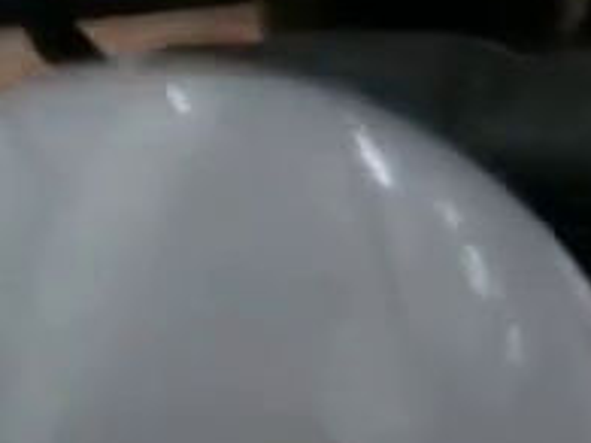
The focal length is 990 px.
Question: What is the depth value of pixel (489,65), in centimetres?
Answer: Pixel (489,65) sits about 12cm away.

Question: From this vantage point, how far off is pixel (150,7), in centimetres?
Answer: Close to 57cm.

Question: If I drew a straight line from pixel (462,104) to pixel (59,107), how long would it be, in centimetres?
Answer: Around 6cm.

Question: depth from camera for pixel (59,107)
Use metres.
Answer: Approximately 0.06m.

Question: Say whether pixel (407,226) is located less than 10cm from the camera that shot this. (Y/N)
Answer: Y.

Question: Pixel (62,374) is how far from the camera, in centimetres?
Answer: That's 6cm.

